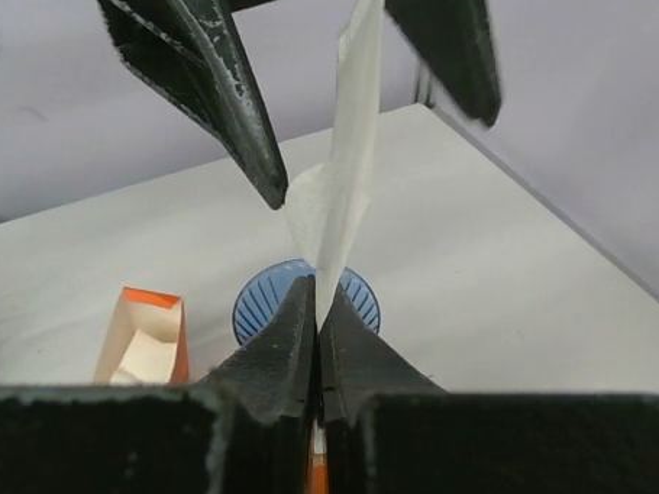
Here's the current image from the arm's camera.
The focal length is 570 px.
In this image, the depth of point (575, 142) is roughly 73 cm.
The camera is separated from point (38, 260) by 69 cm.
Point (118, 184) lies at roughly 84 cm from the camera.
